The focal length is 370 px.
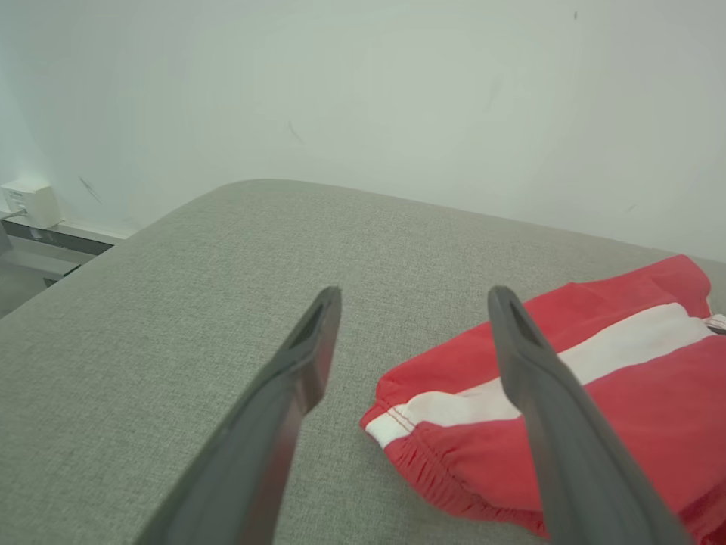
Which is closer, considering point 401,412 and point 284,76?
point 401,412

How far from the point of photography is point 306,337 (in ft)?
0.293

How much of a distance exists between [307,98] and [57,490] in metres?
0.577

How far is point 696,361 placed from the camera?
6.83 inches

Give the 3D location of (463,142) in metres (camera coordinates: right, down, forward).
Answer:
(0.159, -0.207, 0.571)

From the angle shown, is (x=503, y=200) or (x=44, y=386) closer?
(x=44, y=386)

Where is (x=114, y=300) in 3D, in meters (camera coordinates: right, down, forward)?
(-0.180, 0.021, 0.284)

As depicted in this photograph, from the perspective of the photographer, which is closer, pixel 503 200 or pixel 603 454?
pixel 603 454

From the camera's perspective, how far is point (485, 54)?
1.667ft

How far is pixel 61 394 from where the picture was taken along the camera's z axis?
21.6 cm

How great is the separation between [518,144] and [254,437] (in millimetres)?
596

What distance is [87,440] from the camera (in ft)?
0.633

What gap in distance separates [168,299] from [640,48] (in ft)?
2.080

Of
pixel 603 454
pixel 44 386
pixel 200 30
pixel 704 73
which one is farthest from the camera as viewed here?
pixel 200 30

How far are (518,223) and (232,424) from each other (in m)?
0.418

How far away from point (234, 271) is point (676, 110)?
0.620m

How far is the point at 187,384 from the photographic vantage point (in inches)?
8.60

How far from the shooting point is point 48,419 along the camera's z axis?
20.3 centimetres

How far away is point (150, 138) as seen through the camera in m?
0.716

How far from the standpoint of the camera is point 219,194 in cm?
46.3

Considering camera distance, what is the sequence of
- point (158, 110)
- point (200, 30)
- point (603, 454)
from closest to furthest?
point (603, 454) < point (200, 30) < point (158, 110)

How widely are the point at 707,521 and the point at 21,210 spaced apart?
115.1 cm

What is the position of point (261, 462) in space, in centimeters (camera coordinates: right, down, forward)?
(-1.8, 3.3, 6.4)
